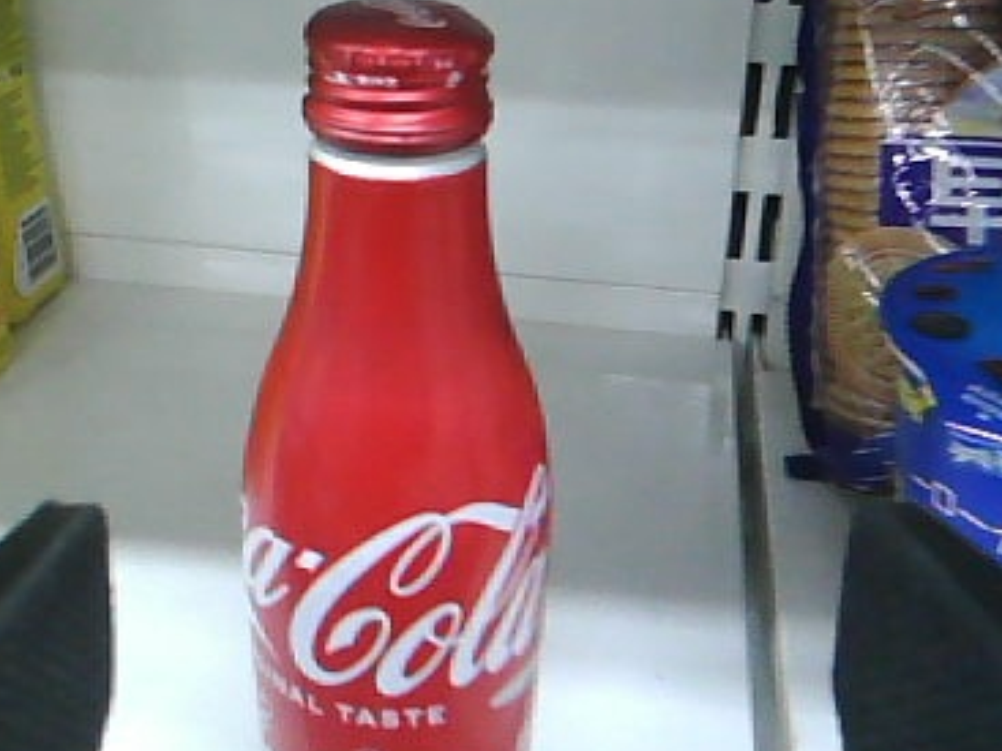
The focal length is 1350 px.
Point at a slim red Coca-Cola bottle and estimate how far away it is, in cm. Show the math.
Position in the image: (399, 495)
Edge pixels: (244, 479), (547, 479)
Size in the image = 547 - 244 = 303 px
Real size ≈ 4.8 cm
Depth = focal length · real size / size in the image = 1350 · 4.8 / 303 = 21.4 cm
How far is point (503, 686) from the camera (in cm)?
22.3
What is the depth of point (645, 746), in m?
0.320
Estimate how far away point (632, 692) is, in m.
0.337
